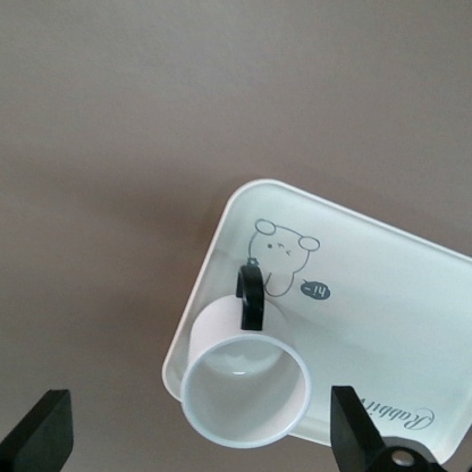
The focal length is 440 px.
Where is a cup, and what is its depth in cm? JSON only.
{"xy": [246, 382], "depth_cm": 40.5}
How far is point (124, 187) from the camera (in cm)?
35.9
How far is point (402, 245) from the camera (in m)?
0.387
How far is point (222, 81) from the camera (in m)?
0.342
